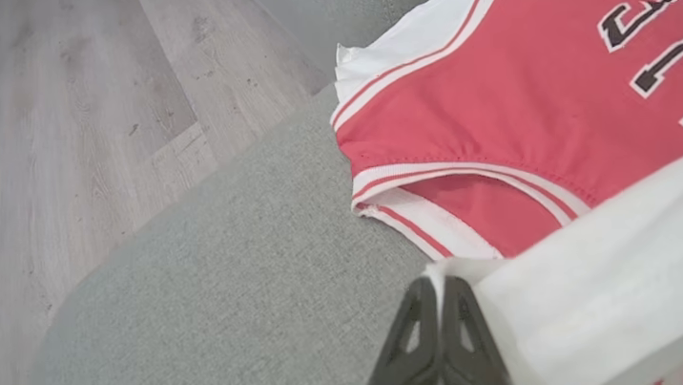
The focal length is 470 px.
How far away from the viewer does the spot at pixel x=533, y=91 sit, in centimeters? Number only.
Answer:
22.2
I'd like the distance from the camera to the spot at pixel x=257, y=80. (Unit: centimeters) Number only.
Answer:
113.5
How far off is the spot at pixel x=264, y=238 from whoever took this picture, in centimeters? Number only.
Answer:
27.0
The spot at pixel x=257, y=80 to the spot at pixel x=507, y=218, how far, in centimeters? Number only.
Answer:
100.9
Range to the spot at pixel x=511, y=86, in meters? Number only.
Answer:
0.231
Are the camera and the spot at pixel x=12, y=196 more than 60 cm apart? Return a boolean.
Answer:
True
